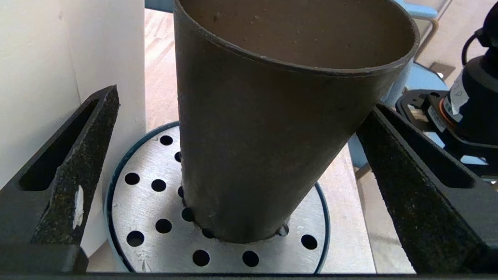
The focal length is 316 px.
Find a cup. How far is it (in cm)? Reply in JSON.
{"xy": [272, 126], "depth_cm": 9.0}
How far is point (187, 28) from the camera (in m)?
0.09
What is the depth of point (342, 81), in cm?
7.5
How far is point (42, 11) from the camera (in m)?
0.09
